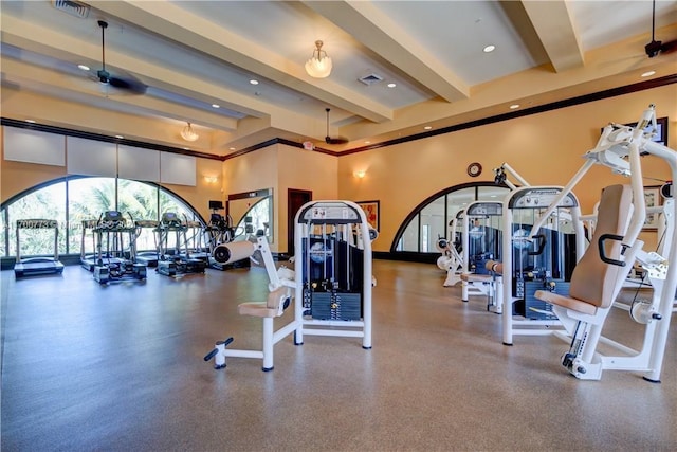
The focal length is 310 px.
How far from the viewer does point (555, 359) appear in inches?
103

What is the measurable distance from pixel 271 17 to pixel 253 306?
433 cm

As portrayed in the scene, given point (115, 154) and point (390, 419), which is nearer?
point (390, 419)

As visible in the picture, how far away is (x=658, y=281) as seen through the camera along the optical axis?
2.29 metres

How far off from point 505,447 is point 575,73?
6678 millimetres

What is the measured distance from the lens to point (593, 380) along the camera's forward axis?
2240 mm

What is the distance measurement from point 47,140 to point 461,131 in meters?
11.0

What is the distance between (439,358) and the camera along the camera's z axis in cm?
264

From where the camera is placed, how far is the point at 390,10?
4.38m

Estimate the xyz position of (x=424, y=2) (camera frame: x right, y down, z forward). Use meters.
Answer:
(1.19, -3.09, 4.26)

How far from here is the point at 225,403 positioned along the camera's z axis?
195cm

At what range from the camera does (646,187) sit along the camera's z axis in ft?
18.5

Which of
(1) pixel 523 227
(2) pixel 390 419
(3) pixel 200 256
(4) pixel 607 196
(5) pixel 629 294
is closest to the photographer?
(2) pixel 390 419

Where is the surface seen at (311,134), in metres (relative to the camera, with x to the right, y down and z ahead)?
(-0.80, -2.70, 9.15)

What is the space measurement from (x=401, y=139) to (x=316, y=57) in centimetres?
498

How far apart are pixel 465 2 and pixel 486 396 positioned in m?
4.86

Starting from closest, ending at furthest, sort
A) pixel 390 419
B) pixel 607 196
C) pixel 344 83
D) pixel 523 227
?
pixel 390 419, pixel 607 196, pixel 523 227, pixel 344 83

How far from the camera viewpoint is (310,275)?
3.21 metres

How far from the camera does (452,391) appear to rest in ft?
6.93

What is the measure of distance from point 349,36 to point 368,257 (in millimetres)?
4084

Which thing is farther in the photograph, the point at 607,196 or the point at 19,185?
the point at 19,185

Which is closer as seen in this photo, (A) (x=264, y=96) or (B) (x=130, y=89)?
(B) (x=130, y=89)

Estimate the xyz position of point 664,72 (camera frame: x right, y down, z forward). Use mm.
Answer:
(5664, -2662, 5344)
